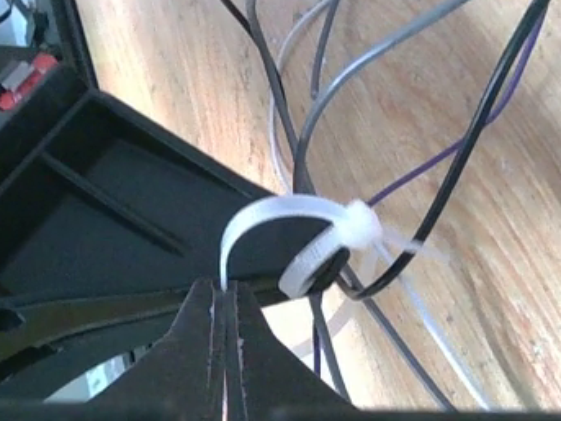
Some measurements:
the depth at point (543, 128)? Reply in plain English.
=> The camera sees point (543, 128) at a depth of 16.7 cm.
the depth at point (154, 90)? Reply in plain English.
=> The camera sees point (154, 90) at a depth of 35.7 cm.
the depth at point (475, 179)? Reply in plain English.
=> The camera sees point (475, 179) at a depth of 18.4 cm.
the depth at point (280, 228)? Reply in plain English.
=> The camera sees point (280, 228) at a depth of 15.4 cm.
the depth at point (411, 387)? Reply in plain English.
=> The camera sees point (411, 387) at a depth of 20.6 cm.
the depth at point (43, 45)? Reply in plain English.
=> The camera sees point (43, 45) at a depth of 49.0 cm.
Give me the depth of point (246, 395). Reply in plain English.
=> From the lens, point (246, 395) is about 8.1 cm away.
